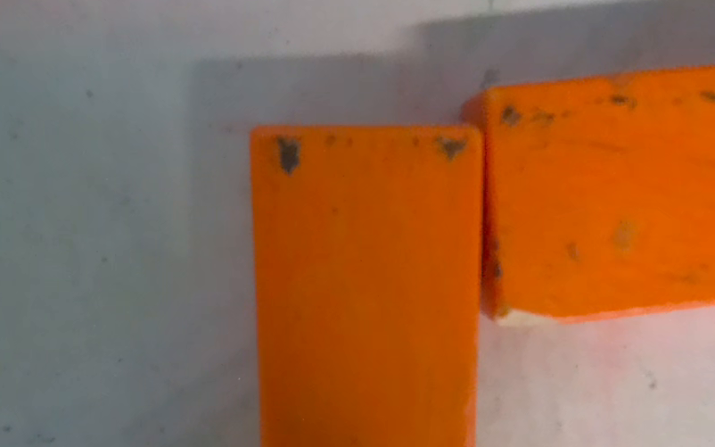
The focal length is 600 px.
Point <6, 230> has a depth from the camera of 3.4 in.
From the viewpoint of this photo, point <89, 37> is 3.3 in away.
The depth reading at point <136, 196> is 3.4 in.
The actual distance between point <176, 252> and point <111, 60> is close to 1.0 in.
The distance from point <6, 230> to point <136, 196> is 0.7 in.
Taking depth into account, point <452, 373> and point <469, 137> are 1.1 in apart.
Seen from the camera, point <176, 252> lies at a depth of 3.4 in.
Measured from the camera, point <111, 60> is 3.3 in away.
